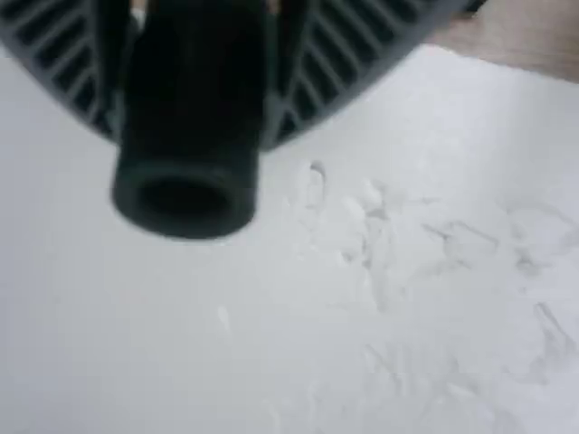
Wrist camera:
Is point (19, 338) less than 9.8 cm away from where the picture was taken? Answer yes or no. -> No
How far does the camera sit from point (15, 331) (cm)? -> 23.1 cm
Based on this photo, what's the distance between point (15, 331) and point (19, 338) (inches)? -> 0.2 in
